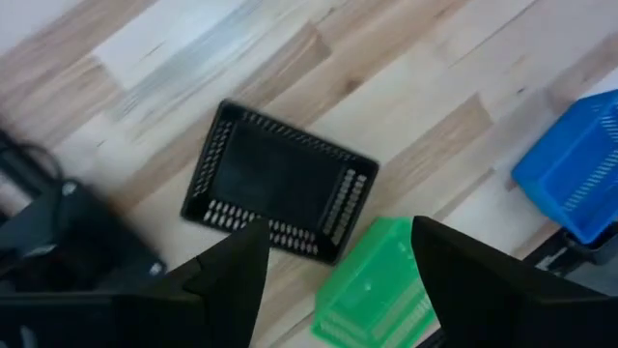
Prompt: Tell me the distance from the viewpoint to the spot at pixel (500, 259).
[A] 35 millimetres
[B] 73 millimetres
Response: B

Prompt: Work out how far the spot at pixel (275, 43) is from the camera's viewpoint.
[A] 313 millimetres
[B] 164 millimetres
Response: A

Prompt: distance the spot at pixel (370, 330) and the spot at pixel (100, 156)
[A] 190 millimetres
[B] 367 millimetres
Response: B

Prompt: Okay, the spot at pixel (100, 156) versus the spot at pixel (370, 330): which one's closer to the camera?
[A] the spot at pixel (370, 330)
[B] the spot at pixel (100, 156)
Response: B

